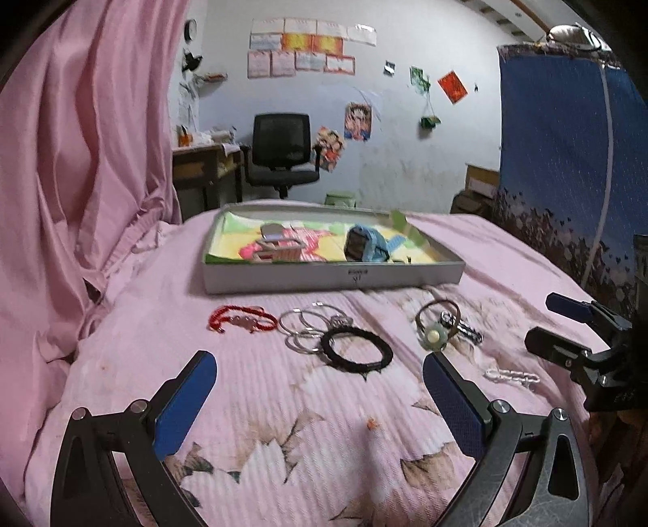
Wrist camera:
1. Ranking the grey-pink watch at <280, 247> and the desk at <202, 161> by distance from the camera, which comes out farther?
The farther one is the desk.
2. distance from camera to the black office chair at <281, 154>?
172.9 centimeters.
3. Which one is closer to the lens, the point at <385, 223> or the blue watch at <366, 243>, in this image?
Should be the blue watch at <366, 243>.
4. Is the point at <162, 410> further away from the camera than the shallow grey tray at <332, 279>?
No
